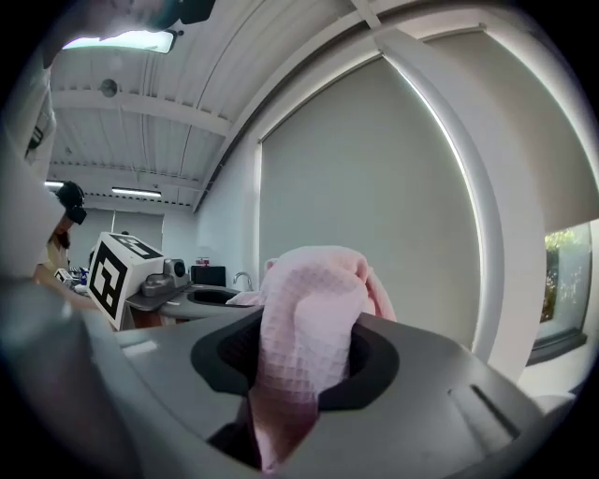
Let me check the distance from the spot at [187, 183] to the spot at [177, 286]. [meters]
approximately 3.582 m

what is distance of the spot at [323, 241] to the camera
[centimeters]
approximately 85.2 cm

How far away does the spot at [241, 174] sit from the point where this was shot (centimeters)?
approximately 147.8 cm

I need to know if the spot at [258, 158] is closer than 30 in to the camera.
no

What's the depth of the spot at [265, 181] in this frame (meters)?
approximately 1.369 m

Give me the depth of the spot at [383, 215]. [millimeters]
approximately 624 mm

